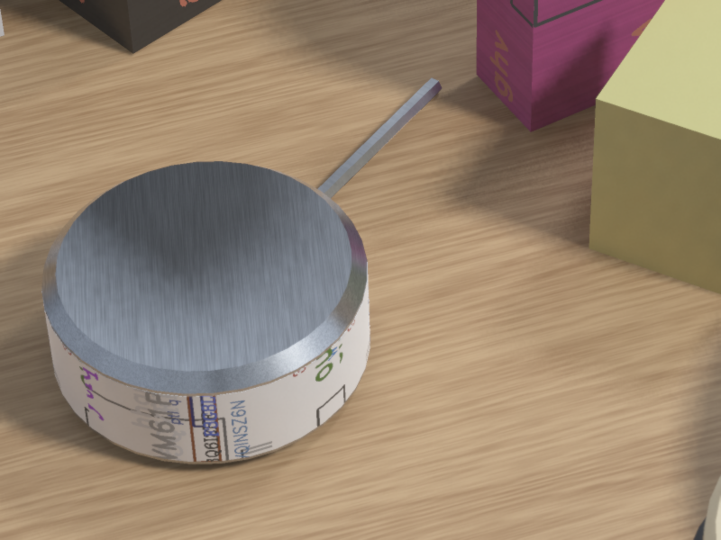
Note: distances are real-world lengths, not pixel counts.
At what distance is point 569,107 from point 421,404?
0.12 m

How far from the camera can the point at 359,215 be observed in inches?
30.00

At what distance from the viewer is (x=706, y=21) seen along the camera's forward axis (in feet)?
2.40

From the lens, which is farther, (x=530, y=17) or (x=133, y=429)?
(x=530, y=17)

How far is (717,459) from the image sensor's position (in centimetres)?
69.5

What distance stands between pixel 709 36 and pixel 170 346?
17.0cm

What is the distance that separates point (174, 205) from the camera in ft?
2.35

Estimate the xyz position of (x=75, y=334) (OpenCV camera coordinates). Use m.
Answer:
(-0.072, 0.016, 0.686)

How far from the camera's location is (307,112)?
31.23 inches

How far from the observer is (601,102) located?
27.97 inches

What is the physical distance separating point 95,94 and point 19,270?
0.07m

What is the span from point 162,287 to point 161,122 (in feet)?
0.35

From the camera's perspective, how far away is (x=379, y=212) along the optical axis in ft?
2.50

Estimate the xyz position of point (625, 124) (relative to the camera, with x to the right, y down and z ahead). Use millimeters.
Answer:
(70, -38, 712)

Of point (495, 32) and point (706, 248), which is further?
point (495, 32)

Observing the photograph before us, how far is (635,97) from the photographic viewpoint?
0.71 m

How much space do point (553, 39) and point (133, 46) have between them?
0.433ft

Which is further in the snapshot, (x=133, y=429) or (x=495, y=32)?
(x=495, y=32)

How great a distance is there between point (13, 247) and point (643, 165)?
7.01 inches

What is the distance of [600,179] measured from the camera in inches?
28.73

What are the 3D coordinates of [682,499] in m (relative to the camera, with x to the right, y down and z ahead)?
(0.082, 0.058, 0.686)
